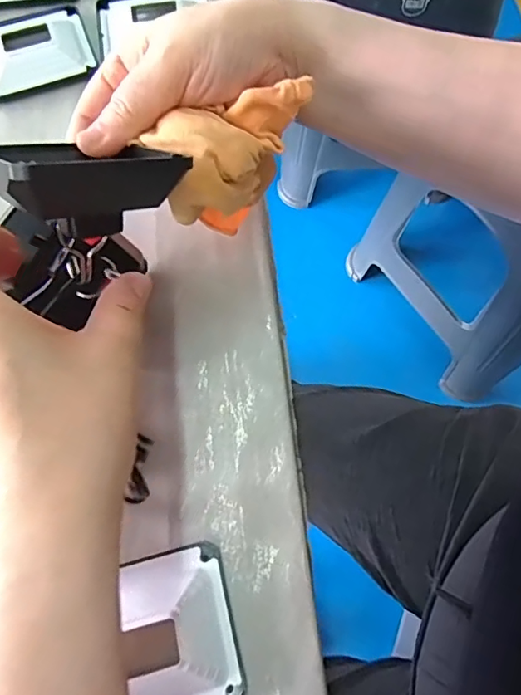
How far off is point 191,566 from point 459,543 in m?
0.227

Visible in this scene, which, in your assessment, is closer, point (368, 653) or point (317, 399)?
point (317, 399)

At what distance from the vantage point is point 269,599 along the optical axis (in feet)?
0.828

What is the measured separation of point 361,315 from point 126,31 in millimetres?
837

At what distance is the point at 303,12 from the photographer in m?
0.227

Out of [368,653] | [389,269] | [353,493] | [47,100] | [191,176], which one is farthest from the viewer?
[389,269]

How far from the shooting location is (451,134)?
25.5 cm

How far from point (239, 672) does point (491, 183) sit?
10.52 inches

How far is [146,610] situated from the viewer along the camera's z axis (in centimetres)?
23.8

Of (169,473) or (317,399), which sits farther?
(317,399)

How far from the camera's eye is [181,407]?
285 mm

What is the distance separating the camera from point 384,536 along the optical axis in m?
0.453

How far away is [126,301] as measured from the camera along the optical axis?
0.697 ft

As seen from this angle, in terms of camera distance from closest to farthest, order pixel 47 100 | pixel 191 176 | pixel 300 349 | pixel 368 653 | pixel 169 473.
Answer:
pixel 191 176 → pixel 169 473 → pixel 47 100 → pixel 368 653 → pixel 300 349

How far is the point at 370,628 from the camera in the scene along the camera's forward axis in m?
0.879

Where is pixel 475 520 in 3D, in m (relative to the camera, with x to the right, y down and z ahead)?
(0.157, 0.125, 0.389)

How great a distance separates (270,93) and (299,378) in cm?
88.0

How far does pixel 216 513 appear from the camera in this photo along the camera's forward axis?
0.263 metres

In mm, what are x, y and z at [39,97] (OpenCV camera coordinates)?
(-148, -169, 342)

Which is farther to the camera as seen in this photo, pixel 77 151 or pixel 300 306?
pixel 300 306

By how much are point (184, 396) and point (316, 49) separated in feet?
0.613

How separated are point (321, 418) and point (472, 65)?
32.4 cm

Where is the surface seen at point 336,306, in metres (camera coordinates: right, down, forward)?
(0.164, -0.089, 1.107)
